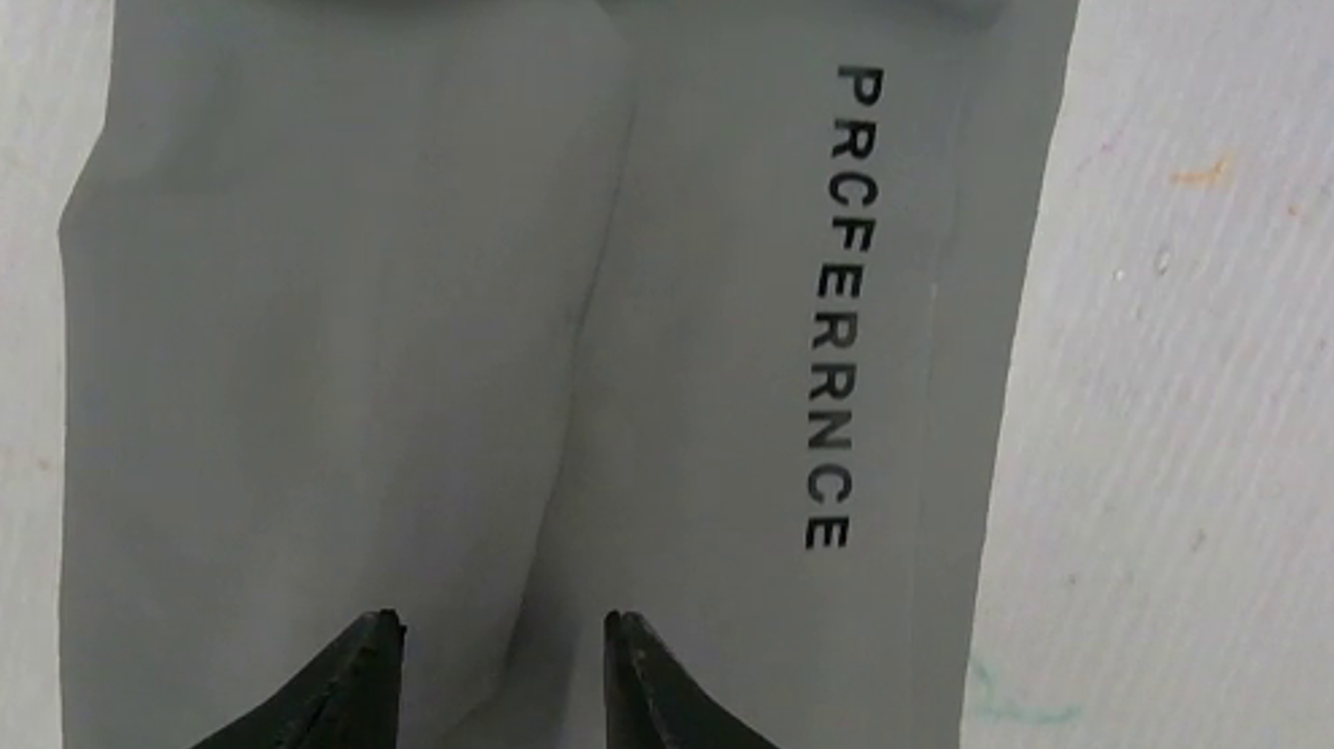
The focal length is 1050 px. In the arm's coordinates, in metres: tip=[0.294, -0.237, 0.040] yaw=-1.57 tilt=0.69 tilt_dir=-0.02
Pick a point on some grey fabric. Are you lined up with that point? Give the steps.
Grey fabric: pixel (459, 246)
Where the gripper would land if lowered straight down: (510, 577)
Error right in the image ≈ -0.008 m
Error up in the image ≈ 0.054 m
Image right, in the arm's axes = (cos(yaw), sin(yaw)) = (cos(-1.57), sin(-1.57)) = (0.001, -1.000)
Image up, in the arm's axes = (-sin(yaw), cos(yaw)) = (1.000, 0.001)
Move = error right × image right + error up × image up = -0.008 × (0.001, -1.000) + 0.054 × (1.000, 0.001) = (0.054, 0.008) m
Goal = tip + move = (0.294, -0.237) + (0.054, 0.008) = (0.348, -0.229) m
Length of the move = √(0.054² + 0.008²) = 0.055 m
Lined up (within 0.02 m)? 0.055 ≥ 0.02, so no
